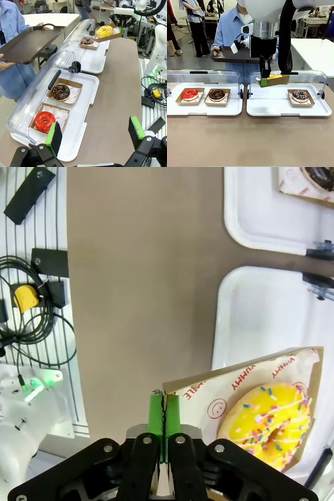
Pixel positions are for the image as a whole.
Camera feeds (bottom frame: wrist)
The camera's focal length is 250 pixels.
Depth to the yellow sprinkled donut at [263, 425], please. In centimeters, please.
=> 15.7 cm
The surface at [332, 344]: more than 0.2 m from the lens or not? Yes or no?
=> yes
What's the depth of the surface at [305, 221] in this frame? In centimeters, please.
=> 31.8 cm
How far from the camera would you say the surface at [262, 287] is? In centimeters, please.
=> 36.1 cm
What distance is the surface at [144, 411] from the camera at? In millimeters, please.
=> 468 mm
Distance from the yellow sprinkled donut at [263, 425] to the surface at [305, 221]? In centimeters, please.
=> 31.9 cm
